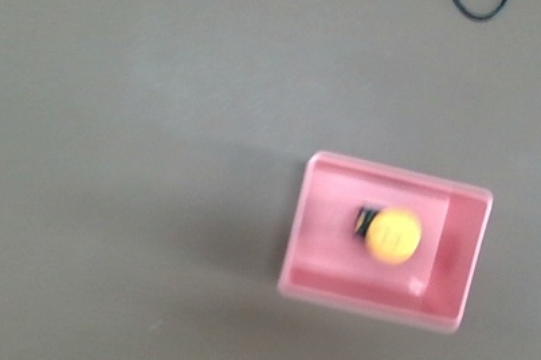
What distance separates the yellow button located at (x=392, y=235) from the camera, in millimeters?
380 millimeters

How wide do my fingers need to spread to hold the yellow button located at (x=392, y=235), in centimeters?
4.0 centimeters

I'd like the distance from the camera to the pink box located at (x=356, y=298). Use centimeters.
42.6 centimeters

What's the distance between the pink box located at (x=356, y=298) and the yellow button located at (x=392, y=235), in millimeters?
74 millimeters

